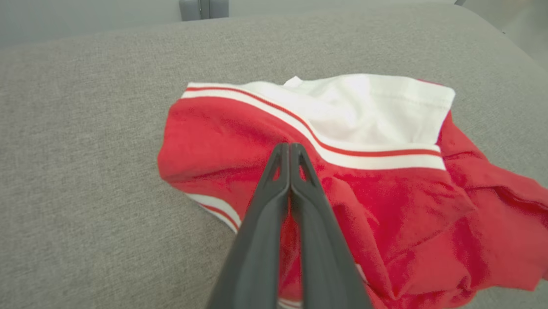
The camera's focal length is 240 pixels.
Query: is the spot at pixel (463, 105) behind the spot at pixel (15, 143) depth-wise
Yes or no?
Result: Yes
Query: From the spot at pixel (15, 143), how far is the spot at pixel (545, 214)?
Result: 0.375 m
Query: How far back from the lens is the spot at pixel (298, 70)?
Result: 0.245 m
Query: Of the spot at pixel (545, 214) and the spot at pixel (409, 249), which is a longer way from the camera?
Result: The spot at pixel (545, 214)
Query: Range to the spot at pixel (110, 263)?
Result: 0.142 m
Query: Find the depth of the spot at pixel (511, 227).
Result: 0.145 m
